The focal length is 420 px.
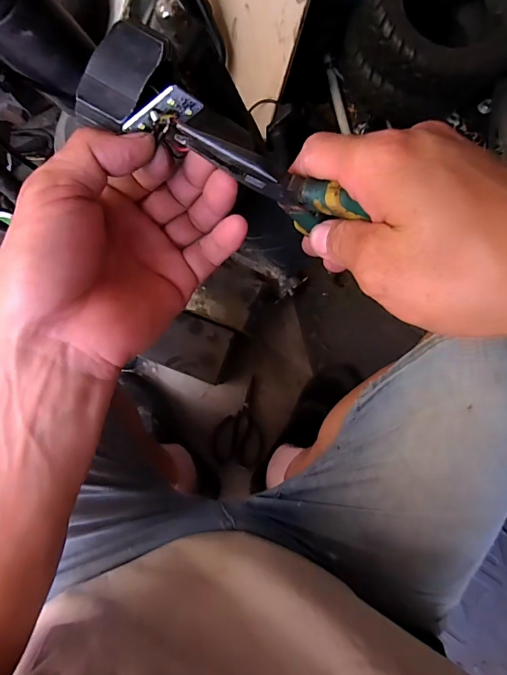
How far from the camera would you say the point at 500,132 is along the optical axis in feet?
2.527

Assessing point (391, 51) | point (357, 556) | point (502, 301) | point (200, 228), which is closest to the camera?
point (502, 301)

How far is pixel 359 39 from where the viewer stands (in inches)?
26.89

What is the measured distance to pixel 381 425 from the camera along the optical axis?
0.405 m

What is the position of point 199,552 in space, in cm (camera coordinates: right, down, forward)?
(-4.4, 17.6, 35.8)

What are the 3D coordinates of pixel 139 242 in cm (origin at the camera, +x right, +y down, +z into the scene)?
(-6.7, -5.7, 24.3)

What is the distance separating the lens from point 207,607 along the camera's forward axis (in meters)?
0.314

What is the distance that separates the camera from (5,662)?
0.242 metres

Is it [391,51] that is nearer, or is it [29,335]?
[29,335]

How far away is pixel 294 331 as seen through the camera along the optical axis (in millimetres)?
796

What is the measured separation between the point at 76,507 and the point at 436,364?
1.189 ft

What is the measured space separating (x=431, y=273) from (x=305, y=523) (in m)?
0.363

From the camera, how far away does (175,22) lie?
242mm

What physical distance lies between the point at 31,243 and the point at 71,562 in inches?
13.59

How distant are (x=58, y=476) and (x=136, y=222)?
5.66 inches

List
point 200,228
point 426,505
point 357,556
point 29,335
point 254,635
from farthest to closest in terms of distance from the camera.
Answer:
point 357,556 → point 426,505 → point 254,635 → point 200,228 → point 29,335

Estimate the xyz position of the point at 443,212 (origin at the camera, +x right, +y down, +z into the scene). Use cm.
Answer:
(6.9, -4.6, 14.9)

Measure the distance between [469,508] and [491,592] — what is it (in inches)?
19.13

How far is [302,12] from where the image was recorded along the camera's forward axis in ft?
2.135

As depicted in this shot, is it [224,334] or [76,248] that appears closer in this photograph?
[76,248]

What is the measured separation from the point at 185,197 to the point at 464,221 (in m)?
0.161

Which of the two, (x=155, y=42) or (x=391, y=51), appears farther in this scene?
(x=391, y=51)

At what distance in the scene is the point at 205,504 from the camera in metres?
0.502
